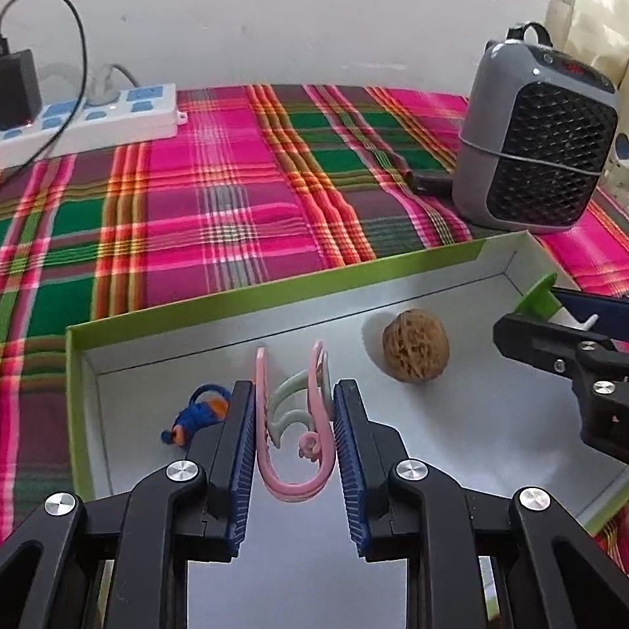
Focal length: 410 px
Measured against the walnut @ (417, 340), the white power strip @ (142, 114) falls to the left in the image.
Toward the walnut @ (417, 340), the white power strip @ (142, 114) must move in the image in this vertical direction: down.
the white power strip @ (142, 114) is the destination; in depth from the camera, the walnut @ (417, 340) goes farther
